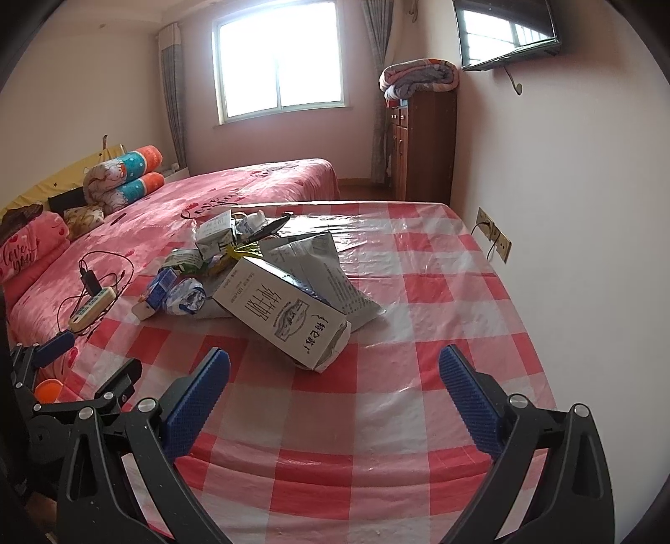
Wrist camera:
foreground pick, the surface at (313,215) vs the surface at (310,84): the surface at (313,215)
estimated depth of the surface at (407,358): 22.9 centimetres
the surface at (447,325) camera range: 25.6 centimetres
sensor-to-surface at (261,134) distance: 238.3 centimetres
the surface at (308,331) depth value: 21.1 centimetres
